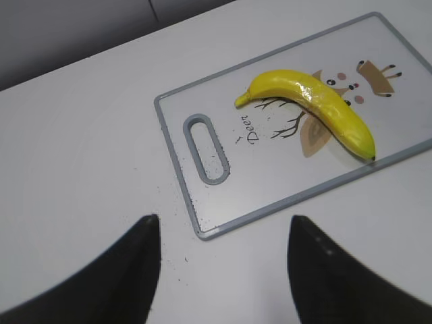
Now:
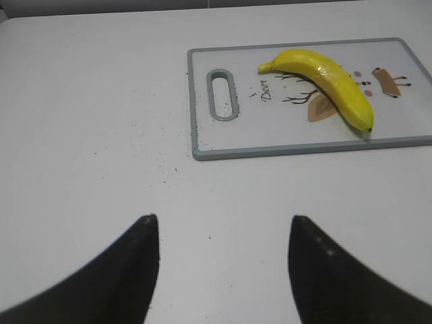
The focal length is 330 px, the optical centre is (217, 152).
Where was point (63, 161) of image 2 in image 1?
hidden
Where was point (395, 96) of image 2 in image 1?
[388, 95]
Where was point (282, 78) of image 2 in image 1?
[263, 107]
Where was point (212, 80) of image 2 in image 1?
[190, 129]
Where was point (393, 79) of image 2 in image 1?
[382, 72]
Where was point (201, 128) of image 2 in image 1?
[197, 199]
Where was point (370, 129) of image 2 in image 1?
[373, 157]
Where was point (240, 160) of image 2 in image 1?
[248, 227]
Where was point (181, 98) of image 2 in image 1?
[164, 164]
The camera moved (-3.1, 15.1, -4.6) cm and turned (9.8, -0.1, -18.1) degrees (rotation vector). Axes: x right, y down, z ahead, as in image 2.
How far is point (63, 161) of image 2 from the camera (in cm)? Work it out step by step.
Match in image 1: hidden, so can't triangulate
Depth ≈ 42.8 cm
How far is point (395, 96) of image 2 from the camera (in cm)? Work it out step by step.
Match in image 1: (388, 95)
Lens distortion: small
Without the rotation = (388, 95) rotated by (-9.8, 0.1, 18.1) degrees = (389, 207)
Shift in y = 207 - 96 = 111 px
Pixels from centre = 207 - 152 = 55 px
Depth = (focal length × move down - pixels from centre × move ahead) / shift = (330 × 15.1 - 55 × (-4.6)) / 111 = (4983 - (-253)) / 111 = 5236 / 111 = 47.2 cm
